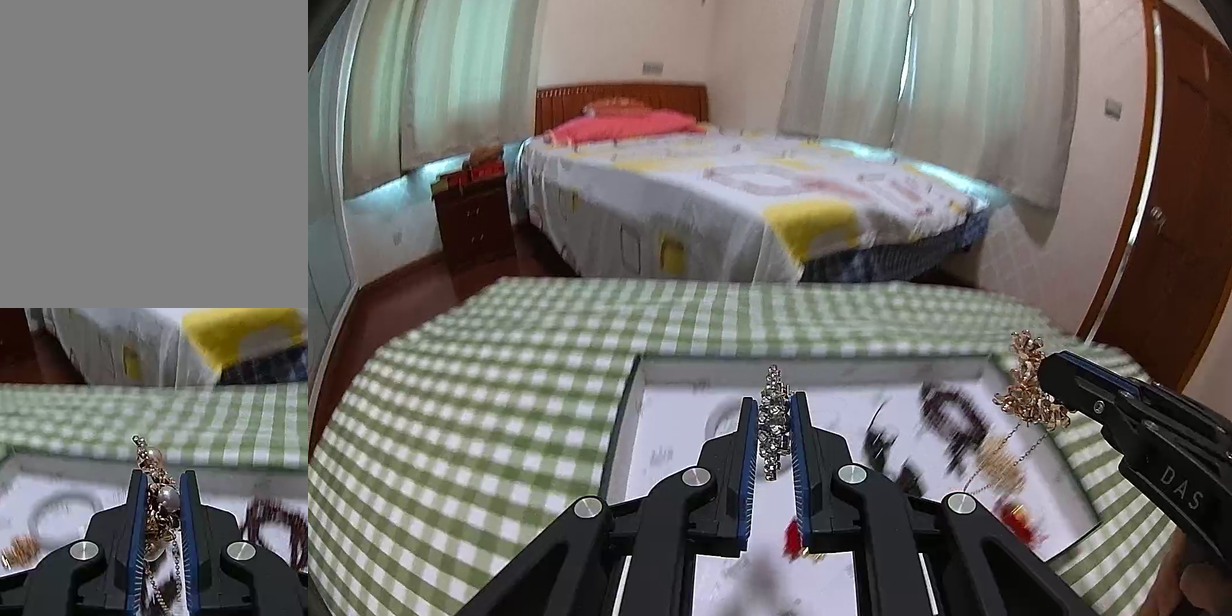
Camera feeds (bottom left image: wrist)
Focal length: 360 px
Query: How far away from the viewer does the point at (38, 334) sit? Use a full sentence.
Result: The distance from the camera to the point at (38, 334) is 2237 mm.
Query: Depth-wise, which is further back, the point at (210, 325) or the point at (92, 331)? Use a full sentence.
Result: Of the point at (210, 325) and the point at (92, 331), the more distant from the viewpoint is the point at (92, 331).
Query: Guess how far the point at (122, 555) is from the lens. Use a full sentence.
Result: The point at (122, 555) lies at roughly 84 mm from the camera.
